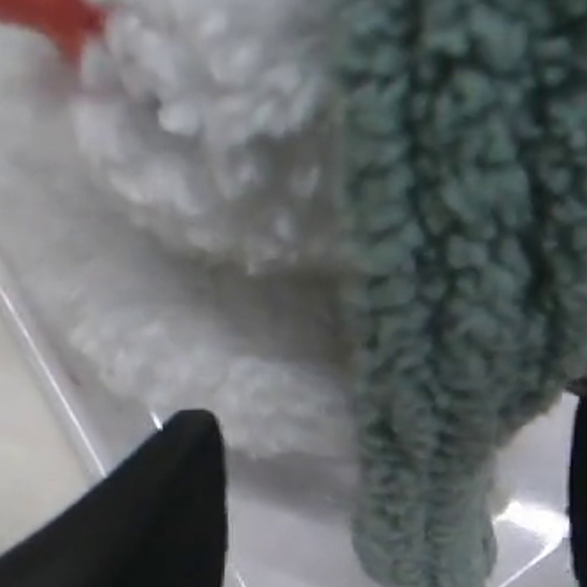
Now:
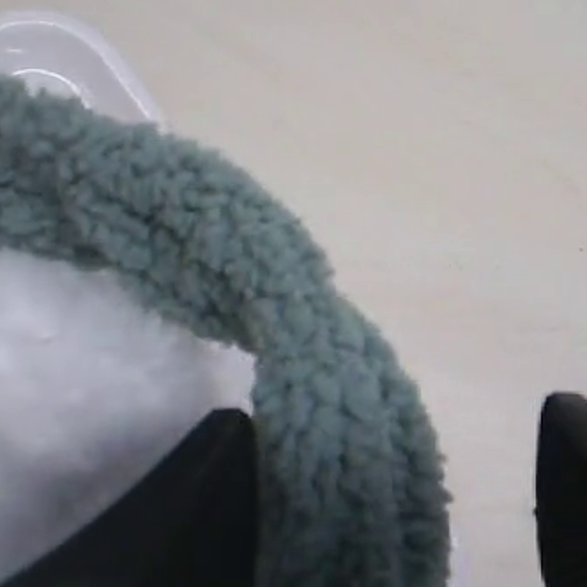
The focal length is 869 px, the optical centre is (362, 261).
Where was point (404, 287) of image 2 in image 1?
out of view
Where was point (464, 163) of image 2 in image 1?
out of view
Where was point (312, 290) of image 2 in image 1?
moved
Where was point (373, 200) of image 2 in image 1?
out of view
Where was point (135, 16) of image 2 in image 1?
out of view
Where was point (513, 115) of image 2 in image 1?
out of view
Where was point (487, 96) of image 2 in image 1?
out of view
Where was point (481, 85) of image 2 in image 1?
out of view
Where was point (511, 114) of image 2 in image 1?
out of view
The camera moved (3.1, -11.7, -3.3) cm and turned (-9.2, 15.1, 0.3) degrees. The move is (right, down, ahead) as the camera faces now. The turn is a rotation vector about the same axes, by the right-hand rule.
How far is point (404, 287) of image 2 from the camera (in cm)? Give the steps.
Same point in image 1: out of view, so can't triangulate
Depth ≈ 34.1 cm
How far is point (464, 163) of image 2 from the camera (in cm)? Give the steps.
Same point in image 1: out of view, so can't triangulate
Depth ≈ 36.3 cm
